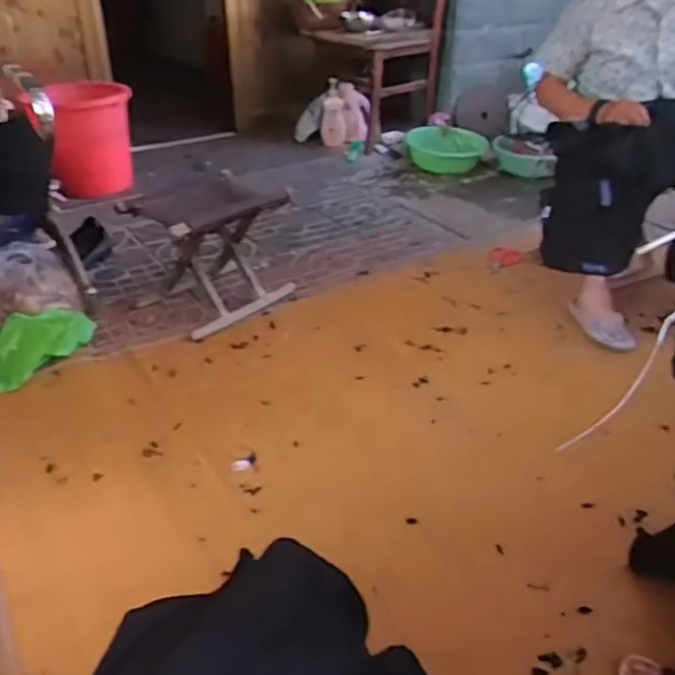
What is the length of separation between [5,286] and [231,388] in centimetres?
64.6

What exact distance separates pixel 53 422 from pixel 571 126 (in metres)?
1.395

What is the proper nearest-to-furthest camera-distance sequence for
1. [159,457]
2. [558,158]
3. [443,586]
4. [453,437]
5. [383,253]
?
[443,586] → [159,457] → [453,437] → [558,158] → [383,253]

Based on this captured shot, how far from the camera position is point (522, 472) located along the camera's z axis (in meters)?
1.362

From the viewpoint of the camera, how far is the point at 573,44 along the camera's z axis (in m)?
1.765

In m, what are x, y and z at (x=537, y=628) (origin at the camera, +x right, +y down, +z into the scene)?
(0.299, 0.434, 0.999)

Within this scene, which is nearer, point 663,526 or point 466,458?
point 663,526

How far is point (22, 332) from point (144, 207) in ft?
1.364

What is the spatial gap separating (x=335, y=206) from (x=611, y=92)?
109.9 centimetres

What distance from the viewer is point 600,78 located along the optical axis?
168.1 cm

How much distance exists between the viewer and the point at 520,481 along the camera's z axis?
136.2 centimetres

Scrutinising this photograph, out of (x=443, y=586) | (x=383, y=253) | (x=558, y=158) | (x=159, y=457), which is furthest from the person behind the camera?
(x=383, y=253)

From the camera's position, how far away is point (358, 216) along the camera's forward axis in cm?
242.8

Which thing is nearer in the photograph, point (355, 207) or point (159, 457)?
point (159, 457)

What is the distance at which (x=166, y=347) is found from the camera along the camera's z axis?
64.63 inches

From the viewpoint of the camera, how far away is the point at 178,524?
1.180m

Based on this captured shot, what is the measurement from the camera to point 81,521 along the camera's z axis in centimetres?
118.8

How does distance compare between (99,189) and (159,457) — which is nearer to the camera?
(159,457)

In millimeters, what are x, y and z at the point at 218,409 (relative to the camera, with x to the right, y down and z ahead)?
(-259, 158, 1460)

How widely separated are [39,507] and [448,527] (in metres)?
0.737

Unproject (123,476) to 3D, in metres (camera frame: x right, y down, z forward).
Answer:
(-0.409, 0.266, 1.278)

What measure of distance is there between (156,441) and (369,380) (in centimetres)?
51.8

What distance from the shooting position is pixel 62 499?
4.035ft
